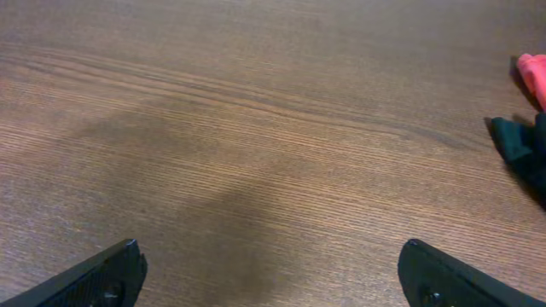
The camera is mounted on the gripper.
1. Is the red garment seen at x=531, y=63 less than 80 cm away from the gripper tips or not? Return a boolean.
true
